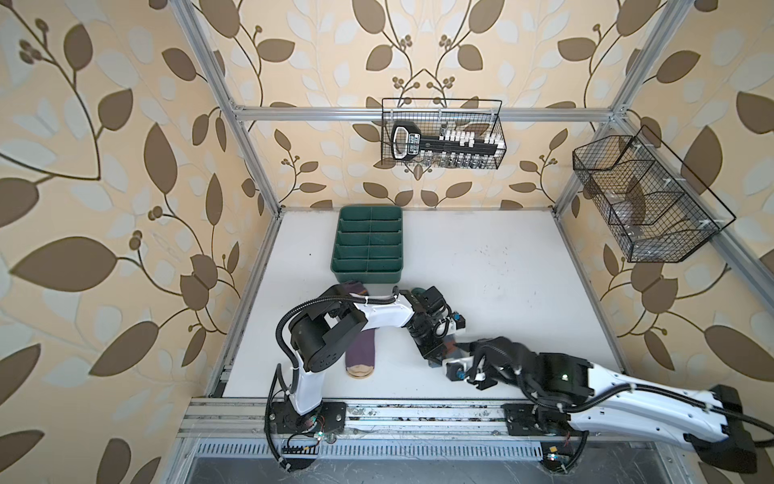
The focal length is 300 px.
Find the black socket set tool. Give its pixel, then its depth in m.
(408, 143), 0.852 m
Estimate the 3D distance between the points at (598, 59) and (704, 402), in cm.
84.1
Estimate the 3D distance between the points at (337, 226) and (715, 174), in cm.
100.8
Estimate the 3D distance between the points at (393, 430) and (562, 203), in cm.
102.8
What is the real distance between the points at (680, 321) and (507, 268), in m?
0.454
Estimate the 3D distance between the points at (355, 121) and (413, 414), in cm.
87.5
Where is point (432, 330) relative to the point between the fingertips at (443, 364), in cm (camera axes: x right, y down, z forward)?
-3.7, -10.7, -4.5
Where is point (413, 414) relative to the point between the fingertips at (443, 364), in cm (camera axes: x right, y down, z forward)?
-8.9, 10.1, -6.6
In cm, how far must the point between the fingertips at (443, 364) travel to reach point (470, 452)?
20.6
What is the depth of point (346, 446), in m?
0.717
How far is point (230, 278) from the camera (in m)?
0.962
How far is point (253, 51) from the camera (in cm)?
81.8
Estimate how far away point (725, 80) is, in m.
0.628
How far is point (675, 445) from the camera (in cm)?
51.2
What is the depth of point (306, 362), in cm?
49.6
